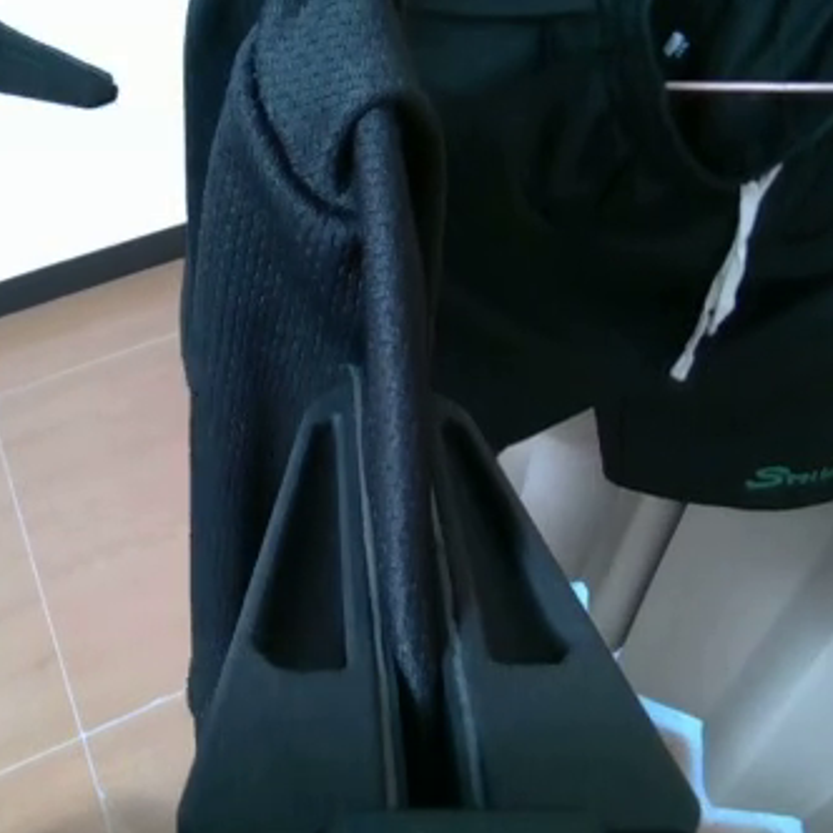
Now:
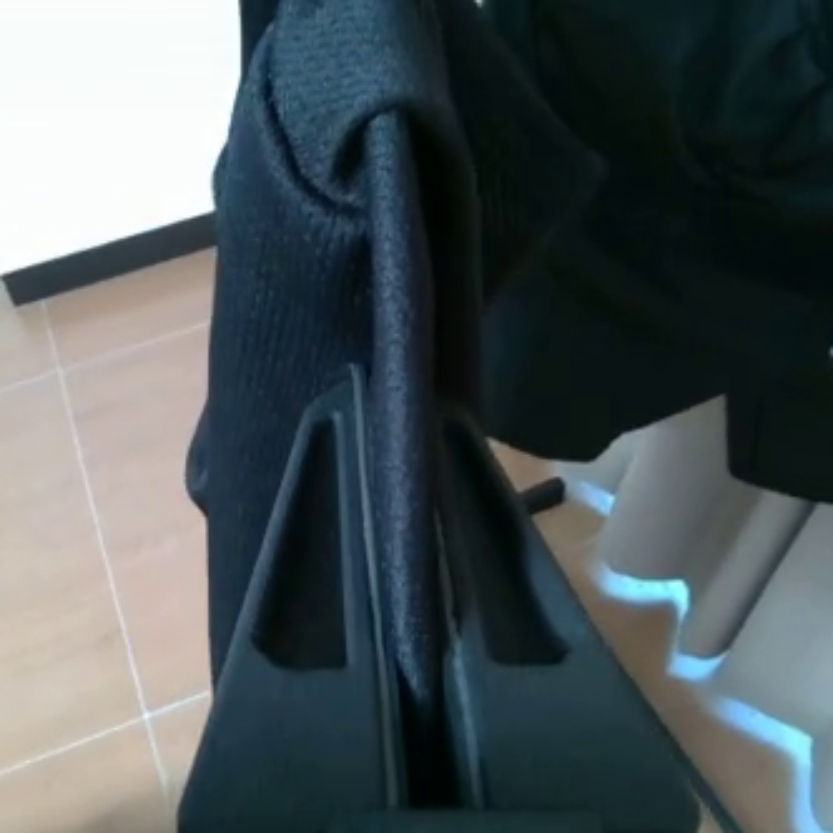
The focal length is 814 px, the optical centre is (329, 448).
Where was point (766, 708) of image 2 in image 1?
[660, 697]
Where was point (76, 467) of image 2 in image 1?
[6, 494]
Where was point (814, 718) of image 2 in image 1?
[702, 703]
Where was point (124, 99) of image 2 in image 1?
[44, 130]
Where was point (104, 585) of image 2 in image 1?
[37, 610]
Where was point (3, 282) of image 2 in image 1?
out of view
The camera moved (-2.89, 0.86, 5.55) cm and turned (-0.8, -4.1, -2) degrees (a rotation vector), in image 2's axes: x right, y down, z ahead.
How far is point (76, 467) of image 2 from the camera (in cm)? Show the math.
Same point in image 1: (6, 494)
Lens distortion: small
With the camera's turn undone = (6, 494) rotated by (0.8, 4.1, 2) degrees = (71, 472)
Disparity in x = 71 − 76 = -5 px, too small to triangulate
Estimated depth ≈ 147.1 cm
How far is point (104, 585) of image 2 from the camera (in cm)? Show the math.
Same point in image 1: (37, 610)
Lens distortion: small
With the camera's turn undone = (37, 610) rotated by (0.8, 4.1, 2) degrees = (97, 586)
Disparity in x = 97 − 104 = -7 px, too small to triangulate
Estimated depth ≈ 130.3 cm
